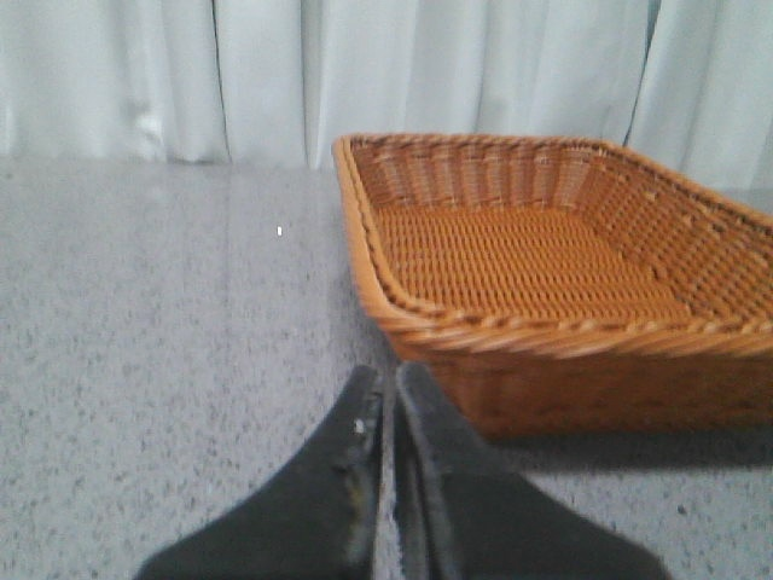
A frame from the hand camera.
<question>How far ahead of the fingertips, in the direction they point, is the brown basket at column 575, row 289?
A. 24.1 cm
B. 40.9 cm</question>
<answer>A. 24.1 cm</answer>
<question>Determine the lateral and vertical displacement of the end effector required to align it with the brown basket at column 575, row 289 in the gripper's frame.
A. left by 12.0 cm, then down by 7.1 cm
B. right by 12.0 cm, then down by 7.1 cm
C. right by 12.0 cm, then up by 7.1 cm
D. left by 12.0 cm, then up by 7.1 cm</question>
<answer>B. right by 12.0 cm, then down by 7.1 cm</answer>
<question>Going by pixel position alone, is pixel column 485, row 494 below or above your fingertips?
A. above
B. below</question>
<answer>B. below</answer>
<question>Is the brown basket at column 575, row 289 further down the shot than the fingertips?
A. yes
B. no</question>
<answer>B. no</answer>
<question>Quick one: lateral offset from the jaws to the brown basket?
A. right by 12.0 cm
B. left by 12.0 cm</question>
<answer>A. right by 12.0 cm</answer>
